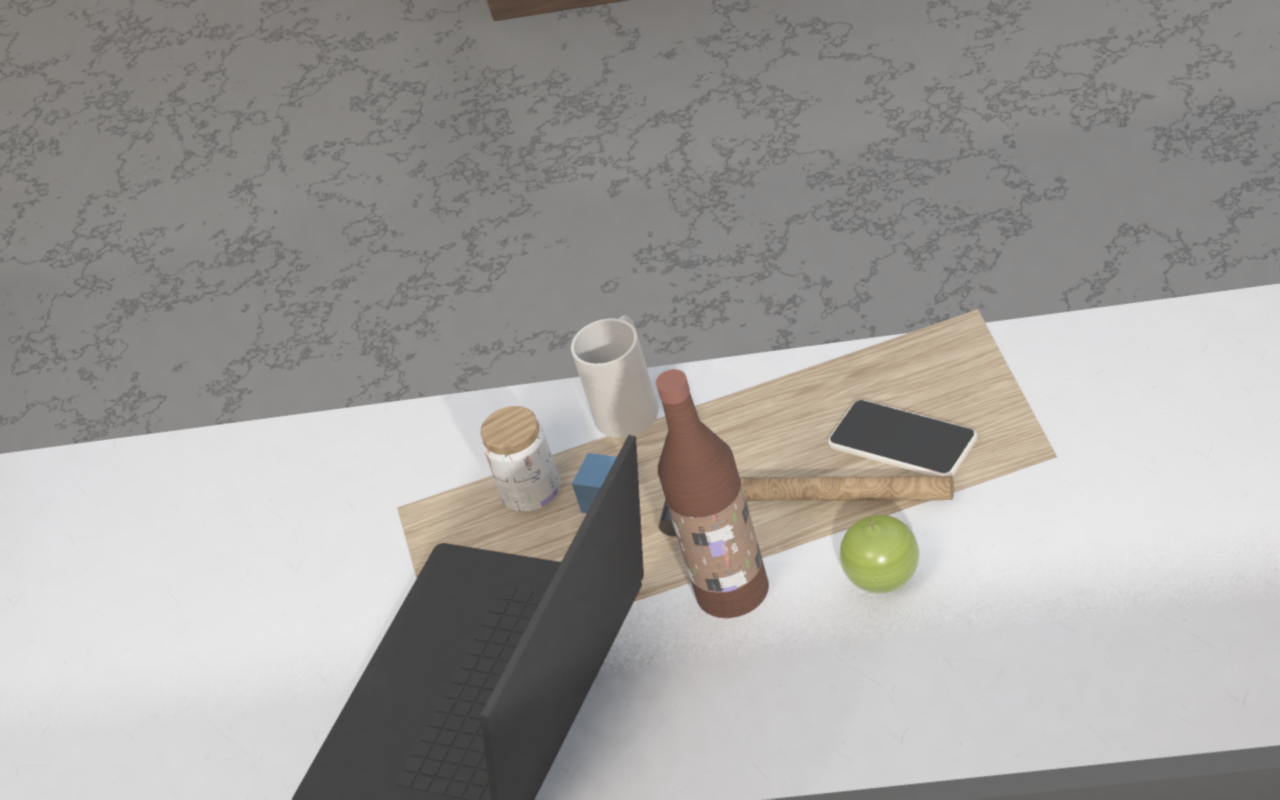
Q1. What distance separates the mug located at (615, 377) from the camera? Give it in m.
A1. 3.07

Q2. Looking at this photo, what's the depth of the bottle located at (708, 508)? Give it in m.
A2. 2.80

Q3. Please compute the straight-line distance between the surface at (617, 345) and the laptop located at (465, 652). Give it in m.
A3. 0.40

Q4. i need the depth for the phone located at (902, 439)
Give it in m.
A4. 3.03

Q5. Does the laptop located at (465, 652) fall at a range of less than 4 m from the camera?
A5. yep

